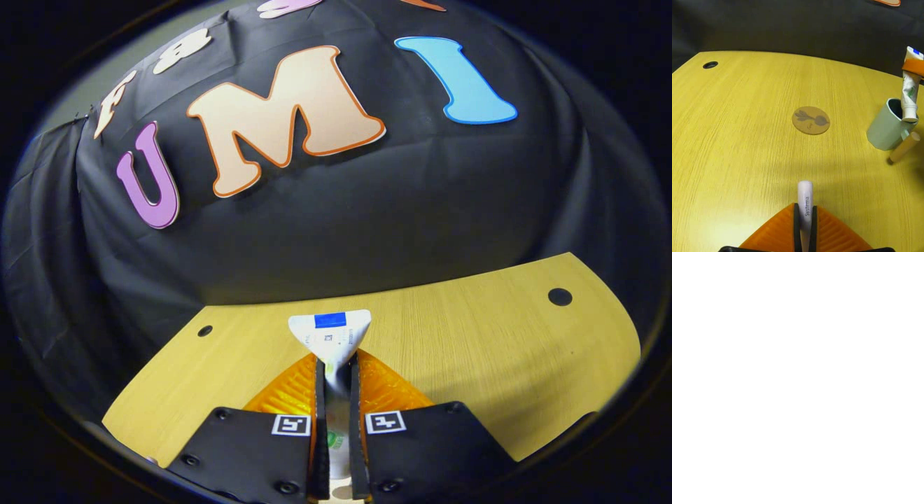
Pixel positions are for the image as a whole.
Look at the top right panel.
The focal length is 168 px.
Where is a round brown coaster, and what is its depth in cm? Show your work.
Position in the image: (810, 120)
Edges: (791, 120), (830, 120)
Span in the image = 830 - 791 = 39 px
Physical span ~ 8.2 cm
Distance = focal length * physical span / span in the image = 168 * 8.2 / 39 = 35.3 cm
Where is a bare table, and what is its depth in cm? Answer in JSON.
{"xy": [708, 157], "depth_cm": 25.8}
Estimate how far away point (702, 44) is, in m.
0.49
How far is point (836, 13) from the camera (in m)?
0.39
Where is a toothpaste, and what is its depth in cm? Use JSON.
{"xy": [910, 89], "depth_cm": 22.3}
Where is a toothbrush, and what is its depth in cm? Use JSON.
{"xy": [805, 201], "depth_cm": 13.8}
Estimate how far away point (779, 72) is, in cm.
45.6
